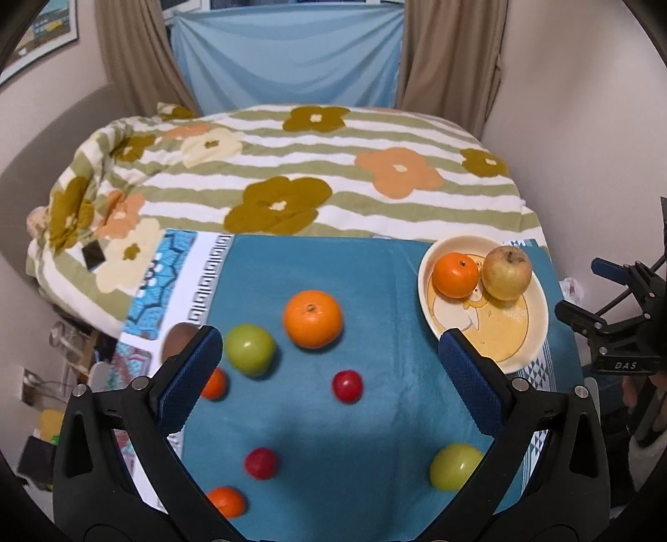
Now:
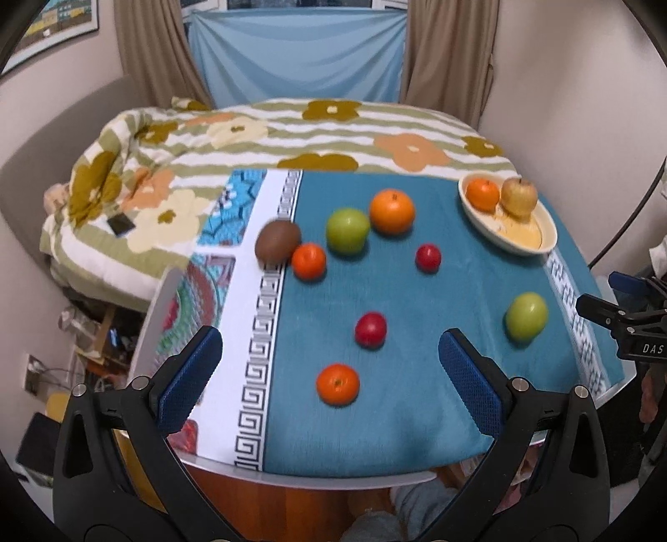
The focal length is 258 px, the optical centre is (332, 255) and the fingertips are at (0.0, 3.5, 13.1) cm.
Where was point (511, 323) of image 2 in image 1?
[431, 477]
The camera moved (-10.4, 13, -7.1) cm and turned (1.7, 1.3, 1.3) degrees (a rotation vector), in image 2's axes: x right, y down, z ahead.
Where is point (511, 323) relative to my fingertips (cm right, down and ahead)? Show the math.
Match in image 1: (431, 477)
Lens distortion: too large to triangulate
Estimated depth: about 22.2 cm
Right of the camera: about 19.5 cm
Down from the camera: about 7.4 cm
From the fingertips = (right, down, depth) - fingertips = (19.5, 7.4, 22.2) - (0.0, 3.5, 13.1) = (19.5, 3.9, 9.1) cm
Would the fingertips close on that exact spot? no
